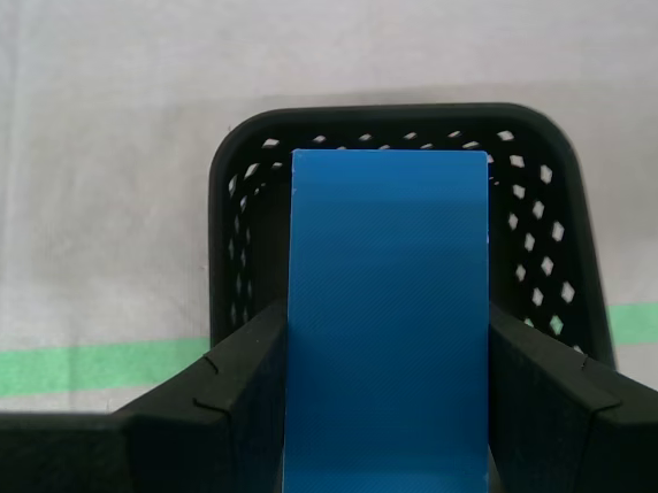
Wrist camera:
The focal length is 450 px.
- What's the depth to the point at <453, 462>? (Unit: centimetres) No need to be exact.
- 9 cm
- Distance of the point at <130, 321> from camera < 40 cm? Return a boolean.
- True
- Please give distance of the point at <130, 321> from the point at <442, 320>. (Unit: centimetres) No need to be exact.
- 16 cm
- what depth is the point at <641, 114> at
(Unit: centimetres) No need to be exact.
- 24 cm
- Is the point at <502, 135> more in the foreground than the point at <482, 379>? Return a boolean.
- False
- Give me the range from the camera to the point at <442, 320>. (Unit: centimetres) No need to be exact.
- 9 cm
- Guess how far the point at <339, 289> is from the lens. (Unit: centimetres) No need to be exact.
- 9 cm
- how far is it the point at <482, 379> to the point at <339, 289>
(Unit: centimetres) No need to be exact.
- 3 cm
